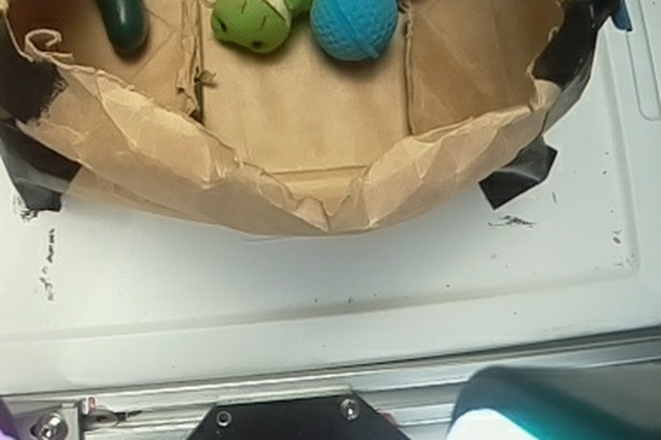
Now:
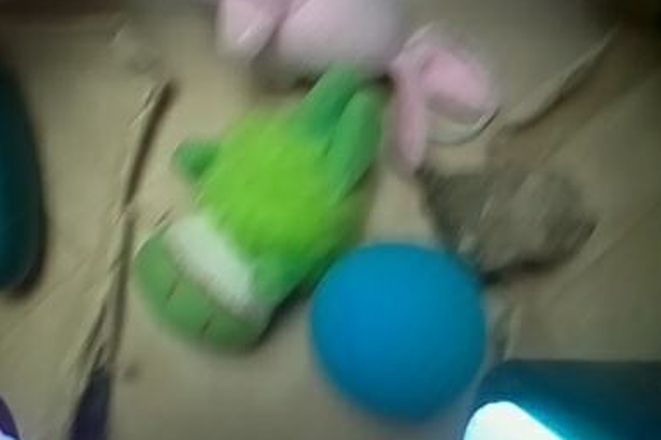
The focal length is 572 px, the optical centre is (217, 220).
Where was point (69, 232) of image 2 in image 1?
[162, 16]
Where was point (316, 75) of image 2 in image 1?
out of view
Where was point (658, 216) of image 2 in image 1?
out of view
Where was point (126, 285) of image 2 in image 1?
[202, 38]
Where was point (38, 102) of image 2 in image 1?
out of view
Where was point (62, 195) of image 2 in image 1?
out of view
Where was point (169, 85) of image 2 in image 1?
out of view
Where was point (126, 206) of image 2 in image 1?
out of view
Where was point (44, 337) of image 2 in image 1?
[157, 76]
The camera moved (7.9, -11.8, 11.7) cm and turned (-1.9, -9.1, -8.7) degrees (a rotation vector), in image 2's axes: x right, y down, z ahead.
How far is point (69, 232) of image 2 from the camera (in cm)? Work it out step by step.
Match in image 1: (162, 16)
Lens distortion: small
Without the rotation = (162, 16) rotated by (1.9, 9.1, 8.7) degrees = (286, -5)
Parallax in y = -5 − 232 = -237 px
Pixels from centre = -5 − 220 = -225 px
Depth = (focal length × move down − pixels from centre × move ahead) ÷ parallax = (572 × (-11.8) − (-225) × 11.7) ÷ (-237) = (-6749.6 − (-2632.5)) ÷ (-237) = -4117.1 ÷ (-237) = 17.4 cm
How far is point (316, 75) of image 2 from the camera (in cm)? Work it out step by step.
Match in image 1: out of view, so can't triangulate
Depth ≈ 14.6 cm
